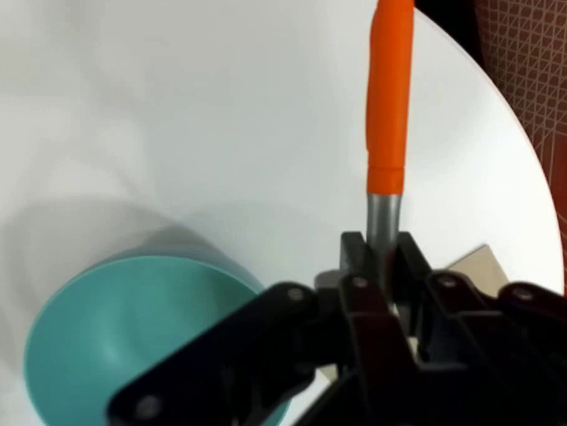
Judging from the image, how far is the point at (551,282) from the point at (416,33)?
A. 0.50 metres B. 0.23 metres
B
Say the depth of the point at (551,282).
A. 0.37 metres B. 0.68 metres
A
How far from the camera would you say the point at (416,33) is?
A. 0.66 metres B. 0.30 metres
B
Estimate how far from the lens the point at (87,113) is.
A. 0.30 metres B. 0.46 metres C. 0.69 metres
A
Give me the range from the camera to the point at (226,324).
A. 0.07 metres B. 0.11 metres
B
